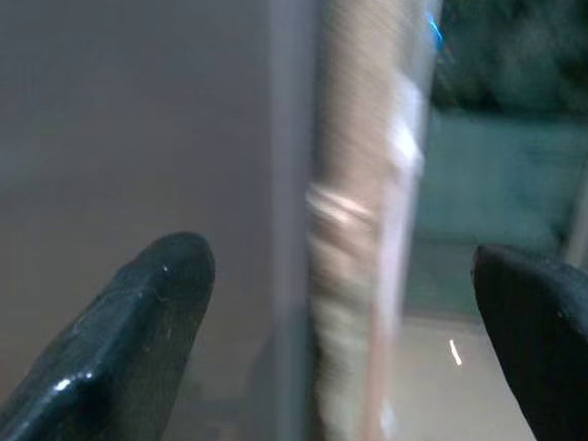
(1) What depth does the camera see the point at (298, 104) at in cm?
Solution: 16.9 cm
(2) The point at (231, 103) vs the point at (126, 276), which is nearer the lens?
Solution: The point at (126, 276)
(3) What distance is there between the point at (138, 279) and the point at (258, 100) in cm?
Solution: 11.5 cm
